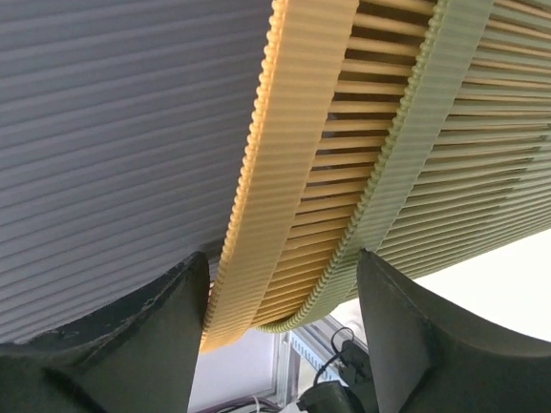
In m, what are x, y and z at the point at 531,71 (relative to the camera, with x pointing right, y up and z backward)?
(0.085, 0.045, -0.134)

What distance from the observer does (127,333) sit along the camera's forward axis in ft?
0.252

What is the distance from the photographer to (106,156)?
0.114 metres

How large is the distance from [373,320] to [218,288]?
0.048m

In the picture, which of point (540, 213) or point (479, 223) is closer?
point (479, 223)

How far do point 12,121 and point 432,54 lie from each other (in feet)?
0.340

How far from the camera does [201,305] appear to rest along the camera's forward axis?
0.131 m

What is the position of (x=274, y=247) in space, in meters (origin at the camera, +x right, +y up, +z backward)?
(0.000, -0.013, -0.126)

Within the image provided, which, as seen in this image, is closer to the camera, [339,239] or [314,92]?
[314,92]

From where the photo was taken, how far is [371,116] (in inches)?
4.44

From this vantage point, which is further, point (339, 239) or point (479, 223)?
point (479, 223)

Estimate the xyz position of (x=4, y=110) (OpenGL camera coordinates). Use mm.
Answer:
(-64, 23, -98)

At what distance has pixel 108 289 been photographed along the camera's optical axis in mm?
138

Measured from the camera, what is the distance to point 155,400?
3.44 inches

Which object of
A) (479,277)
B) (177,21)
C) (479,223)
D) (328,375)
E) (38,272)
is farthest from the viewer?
(328,375)

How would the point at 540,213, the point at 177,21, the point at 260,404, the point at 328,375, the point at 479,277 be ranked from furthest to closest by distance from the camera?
1. the point at 260,404
2. the point at 328,375
3. the point at 479,277
4. the point at 540,213
5. the point at 177,21

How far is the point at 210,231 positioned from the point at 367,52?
0.254 feet

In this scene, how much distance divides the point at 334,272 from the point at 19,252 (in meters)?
0.098

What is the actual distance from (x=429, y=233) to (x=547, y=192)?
7.9 cm

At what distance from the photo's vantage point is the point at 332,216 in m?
0.129

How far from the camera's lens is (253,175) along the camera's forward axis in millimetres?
105

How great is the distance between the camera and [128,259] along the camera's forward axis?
13.5 cm
